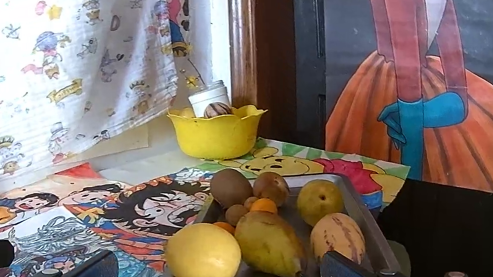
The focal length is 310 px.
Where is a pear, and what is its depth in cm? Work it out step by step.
Position in the image: (319, 202)
Edge pixels: (298, 211), (339, 189)
Apparent size = sqrt((339 - 298)^2 + (211 - 189)^2) = 47 px
True size: about 5.0 cm
Distance = focal length * true size / apparent size = 310 * 5.0 / 47 = 33.0 cm
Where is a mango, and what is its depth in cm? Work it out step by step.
Position in the image: (268, 243)
Edge pixels: (264, 272), (276, 214)
Apparent size = sqrt((276 - 264)^2 + (272 - 214)^2) = 59 px
True size: about 5.2 cm
Distance = focal length * true size / apparent size = 310 * 5.2 / 59 = 27.3 cm
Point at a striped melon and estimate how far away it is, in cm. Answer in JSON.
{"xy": [337, 238], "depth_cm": 23.9}
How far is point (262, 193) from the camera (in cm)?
39.1
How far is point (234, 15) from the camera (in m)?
0.713
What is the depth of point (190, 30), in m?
0.734
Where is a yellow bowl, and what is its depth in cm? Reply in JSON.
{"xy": [216, 134], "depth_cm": 60.3}
